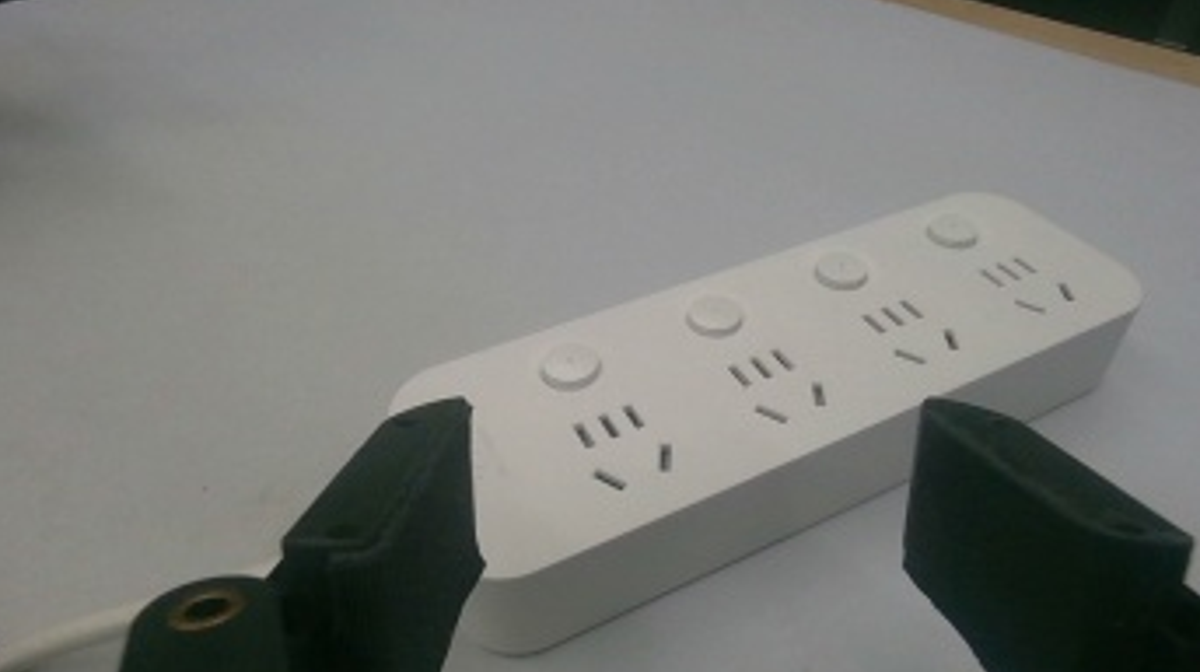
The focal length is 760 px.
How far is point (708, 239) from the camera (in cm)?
28.3
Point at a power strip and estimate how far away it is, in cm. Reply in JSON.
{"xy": [697, 418], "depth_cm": 17.7}
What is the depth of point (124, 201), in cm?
30.9
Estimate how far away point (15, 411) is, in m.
0.226
